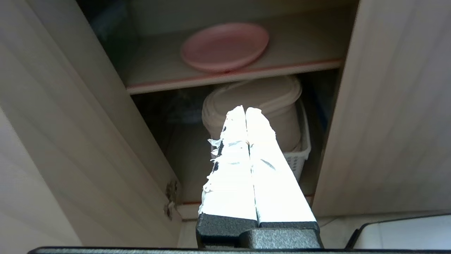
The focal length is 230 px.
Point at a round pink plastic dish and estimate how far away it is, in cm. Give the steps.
Pixel: (224, 47)
Opposite edges: (182, 59), (268, 35)
Apparent span = sqrt((268 - 182)^2 + (59 - 35)^2) = 89 px
Actual span: about 19.3 cm
Distance = focal length * actual span / apparent span = 230 * 19.3 / 89 = 49.9 cm
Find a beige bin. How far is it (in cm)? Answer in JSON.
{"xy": [271, 94], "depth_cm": 53.5}
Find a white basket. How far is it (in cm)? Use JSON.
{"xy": [296, 158], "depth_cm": 57.6}
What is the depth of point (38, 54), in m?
0.284
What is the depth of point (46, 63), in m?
0.294
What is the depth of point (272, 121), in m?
0.550
